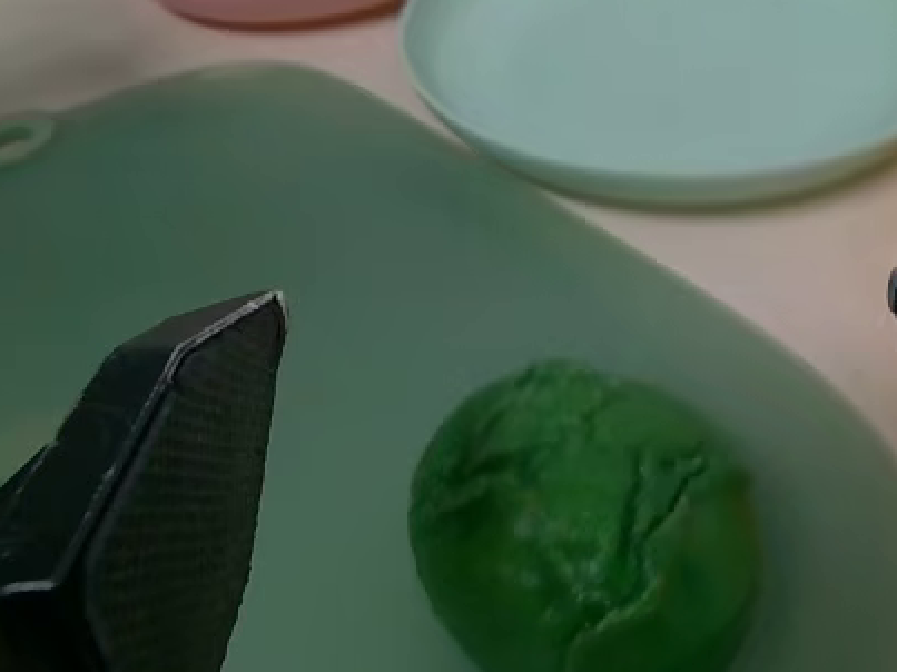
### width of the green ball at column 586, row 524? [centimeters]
5.6 cm

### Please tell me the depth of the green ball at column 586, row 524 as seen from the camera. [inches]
About 5.0 in from the camera.

